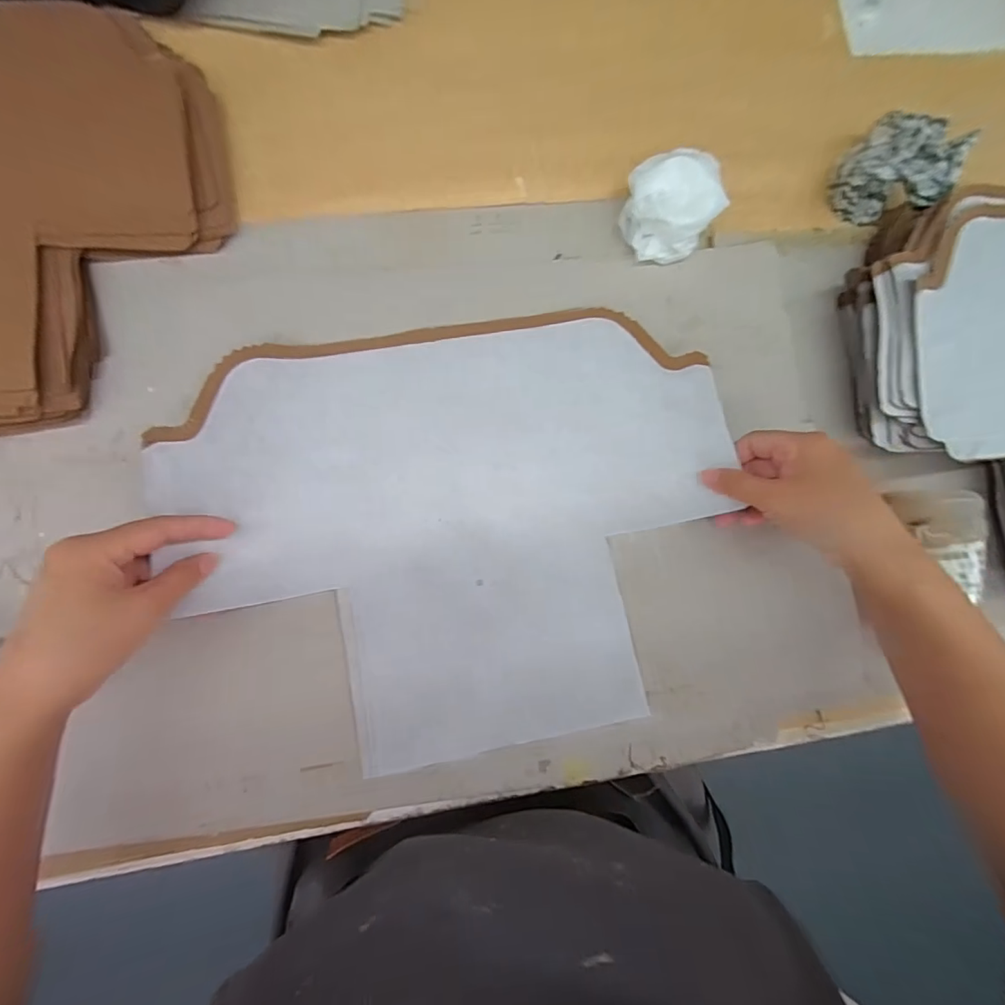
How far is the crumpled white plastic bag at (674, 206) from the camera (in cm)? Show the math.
Endpoints: (673, 150), (673, 263)
Physical size: about 9.2 cm
Size in pixels = 263 - 150 = 113 px
Focal length: about 480 px
Depth = focal length * physical size / size in pixels = 480 * 9.2 / 113 = 39.1 cm
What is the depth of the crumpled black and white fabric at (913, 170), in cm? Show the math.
Endpoints: (834, 169), (962, 169)
Physical size: about 10.8 cm
Size in pixels = 962 - 834 = 128 px
Depth = focal length * physical size / size in pixels = 480 * 10.8 / 128 = 40.5 cm
